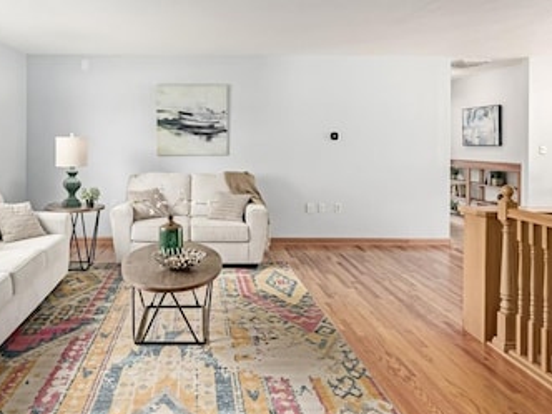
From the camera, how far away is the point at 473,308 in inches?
143

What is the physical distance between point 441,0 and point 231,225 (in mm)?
2828

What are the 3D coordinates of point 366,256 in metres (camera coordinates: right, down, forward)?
(1.00, 0.54, 5.85)

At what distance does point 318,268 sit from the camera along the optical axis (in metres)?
5.27

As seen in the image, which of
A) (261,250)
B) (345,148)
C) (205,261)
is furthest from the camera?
(345,148)

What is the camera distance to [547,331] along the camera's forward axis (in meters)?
3.19

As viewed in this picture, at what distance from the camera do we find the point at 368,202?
250 inches

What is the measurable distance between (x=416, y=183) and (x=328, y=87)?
5.42 ft

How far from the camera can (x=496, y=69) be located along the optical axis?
777 cm

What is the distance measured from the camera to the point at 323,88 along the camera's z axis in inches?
240

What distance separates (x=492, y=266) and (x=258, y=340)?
1.64 meters

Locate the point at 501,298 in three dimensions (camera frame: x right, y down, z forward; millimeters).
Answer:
(1446, 575, 3478)

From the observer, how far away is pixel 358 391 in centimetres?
275

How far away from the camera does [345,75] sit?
611cm

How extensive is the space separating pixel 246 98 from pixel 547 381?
4190 mm

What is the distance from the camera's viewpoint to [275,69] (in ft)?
19.6

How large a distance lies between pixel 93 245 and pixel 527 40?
200 inches

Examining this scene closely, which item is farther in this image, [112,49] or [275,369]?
[112,49]

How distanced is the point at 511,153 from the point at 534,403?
17.8 feet

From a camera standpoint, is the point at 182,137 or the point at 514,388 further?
the point at 182,137

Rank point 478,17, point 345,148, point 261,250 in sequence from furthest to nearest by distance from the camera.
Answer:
point 345,148
point 261,250
point 478,17

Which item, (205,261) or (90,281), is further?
(90,281)

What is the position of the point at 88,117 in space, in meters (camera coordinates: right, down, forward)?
(-2.36, -1.13, 5.77)
